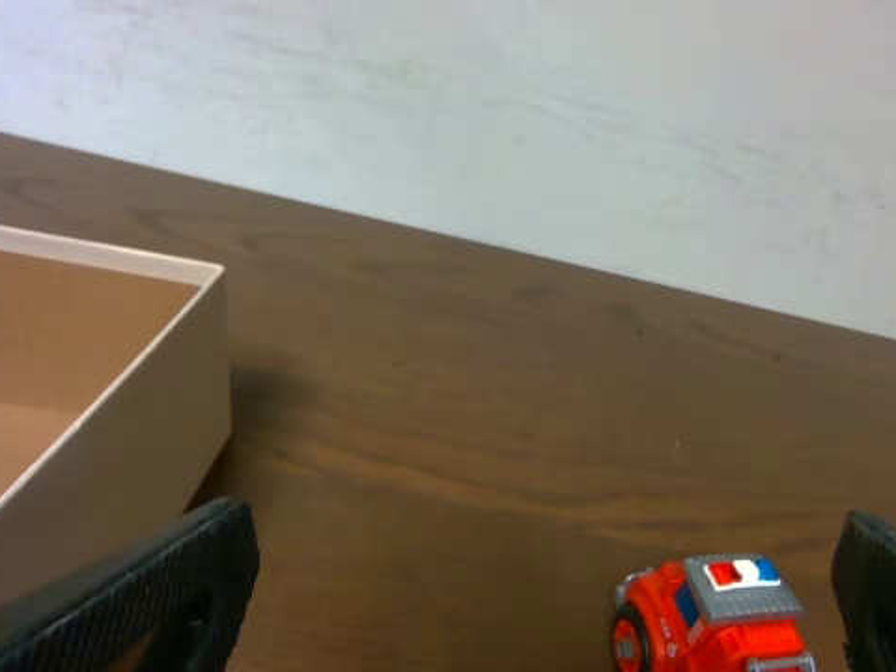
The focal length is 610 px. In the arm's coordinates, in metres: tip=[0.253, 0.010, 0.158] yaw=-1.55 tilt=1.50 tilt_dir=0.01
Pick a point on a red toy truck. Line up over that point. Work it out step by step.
Red toy truck: pixel (710, 609)
Going straight down, the gripper lands: below the image
Offset right in the image ≈ 0.082 m
Offset up in the image ≈ 0.077 m
Image right, in the arm's axes = (cos(yaw), sin(yaw)) = (cos(-1.55), sin(-1.55)) = (0.021, -1.000)
Image up, in the arm's axes = (-sin(yaw), cos(yaw)) = (1.000, 0.021)
Move = offset right * image right + offset up * image up = 0.082 * (0.021, -1.000) + 0.077 * (1.000, 0.021) = (0.079, -0.080) m
Goal = tip + move = (0.253, 0.010) + (0.079, -0.080) = (0.332, -0.070) m
Length of the move = sqrt(0.079^2 + (-0.080)^2) = 0.112 m
Already lined up (within 0.02 m)? 0.112 >= 0.02, so no
